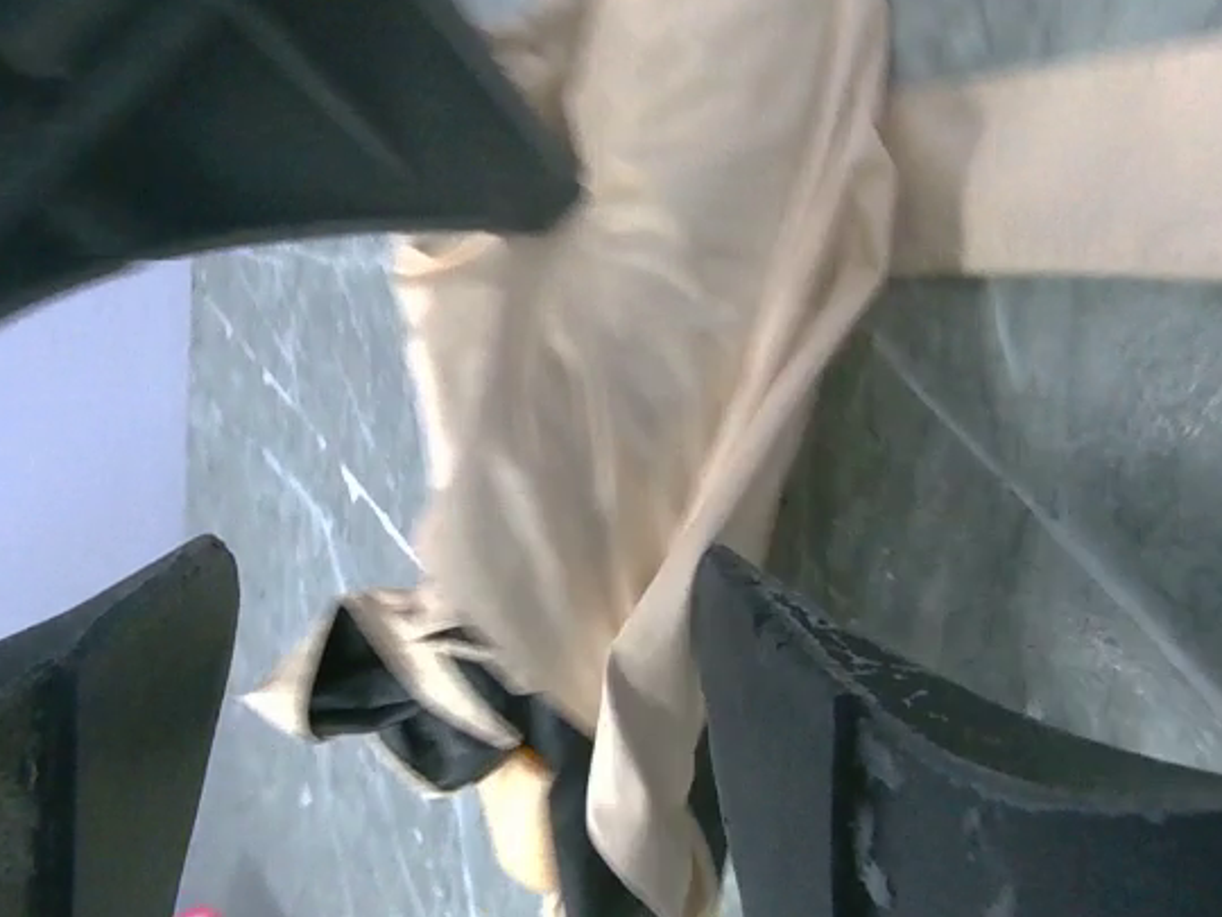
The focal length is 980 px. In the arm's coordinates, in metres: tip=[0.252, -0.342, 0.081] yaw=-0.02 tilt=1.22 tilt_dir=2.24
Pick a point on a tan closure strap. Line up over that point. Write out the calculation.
Tan closure strap: at (1177, 166)
Going straight down, the gripper lands at: (590, 545)
Offset right in the picture ≈ 0.062 m
Offset up in the picture ≈ 0.056 m
Picture right, in the arm's axes = (cos(yaw), sin(yaw)) = (cos(-0.02), sin(-0.02)) = (1.000, -0.020)
Picture up, in the arm's axes = (-sin(yaw), cos(yaw)) = (0.020, 1.000)
Move = offset right × picture right + offset up × picture up = 0.062 × (1.000, -0.020) + 0.056 × (0.020, 1.000) = (0.063, 0.055) m
Goal = tip + move = (0.252, -0.342) + (0.063, 0.055) = (0.315, -0.287) m
Distance to move = √(0.063² + 0.055²) = 0.084 m
Lined up already (within 0.02 m)? 0.084 ≥ 0.02, so no
